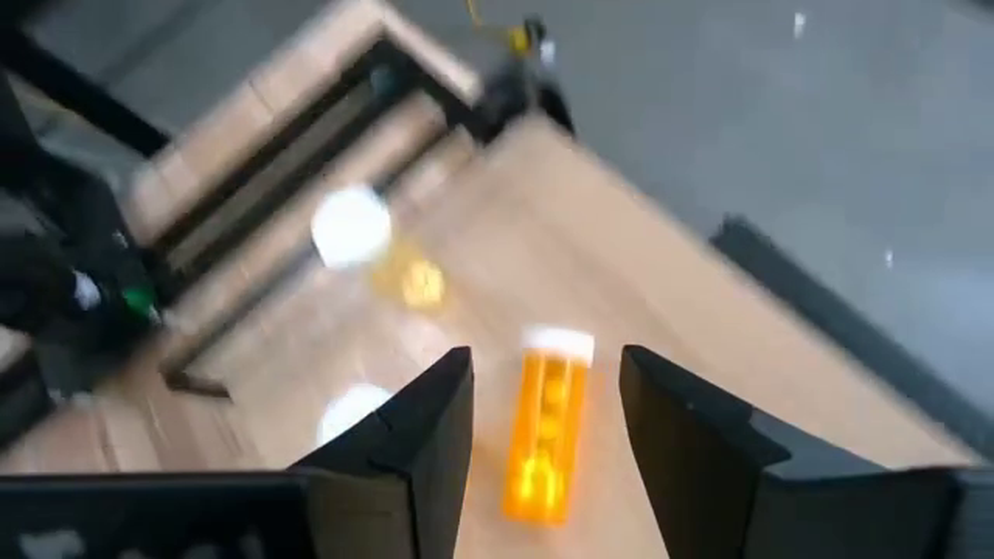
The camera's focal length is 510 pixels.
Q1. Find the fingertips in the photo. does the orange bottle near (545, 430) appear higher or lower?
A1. Lower.

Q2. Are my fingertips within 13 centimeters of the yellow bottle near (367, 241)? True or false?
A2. True.

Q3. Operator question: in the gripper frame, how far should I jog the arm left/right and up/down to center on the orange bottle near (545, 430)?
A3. Right: 0.3 centimeters; down: 5.5 centimeters.

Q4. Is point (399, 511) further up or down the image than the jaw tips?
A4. Down.

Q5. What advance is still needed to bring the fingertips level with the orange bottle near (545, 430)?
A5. Approx. 4.9 centimeters.

